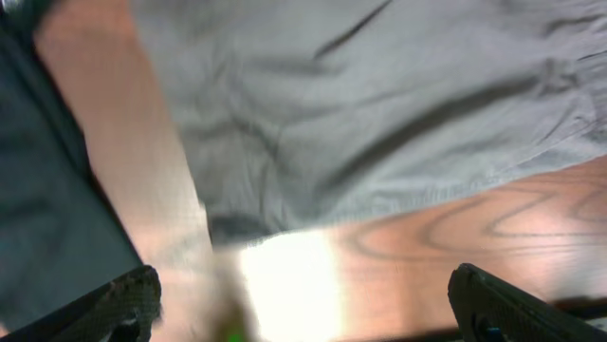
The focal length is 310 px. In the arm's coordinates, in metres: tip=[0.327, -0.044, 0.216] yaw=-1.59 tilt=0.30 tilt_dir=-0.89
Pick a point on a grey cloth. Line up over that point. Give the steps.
Grey cloth: at (361, 109)
Where the gripper would land: (252, 146)
Gap right in the picture ≈ 0.113 m
Gap up in the picture ≈ 0.035 m
Picture right, in the arm's axes = (cos(yaw), sin(yaw)) = (cos(-1.59), sin(-1.59)) = (-0.019, -1.000)
Picture up, in the arm's axes = (-sin(yaw), cos(yaw)) = (1.000, -0.019)
Move = gap right * picture right + gap up * picture up = 0.113 * (-0.019, -1.000) + 0.035 * (1.000, -0.019) = (0.033, -0.114) m
New position = tip + move = (0.327, -0.044) + (0.033, -0.114) = (0.360, -0.158) m
Length of the move = sqrt(0.033^2 + (-0.114)^2) = 0.119 m
Lined up already (within 0.02 m)? 0.119 >= 0.02, so no
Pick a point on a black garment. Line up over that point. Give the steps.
Black garment: at (66, 248)
Where the gripper would land: (252, 146)
Gap right in the picture ≈ -0.177 m
Gap up in the picture ≈ -0.089 m
Picture right, in the arm's axes = (cos(yaw), sin(yaw)) = (cos(-1.59), sin(-1.59)) = (-0.019, -1.000)
Picture up, in the arm's axes = (-sin(yaw), cos(yaw)) = (1.000, -0.019)
Move = gap right * picture right + gap up * picture up = -0.177 * (-0.019, -1.000) + (-0.089) * (1.000, -0.019) = (-0.086, 0.179) m
New position = tip + move = (0.327, -0.044) + (-0.086, 0.179) = (0.241, 0.135) m
Length of the move = sqrt((-0.086)^2 + 0.179^2) = 0.199 m
Lined up already (within 0.02 m)? 0.199 >= 0.02, so no
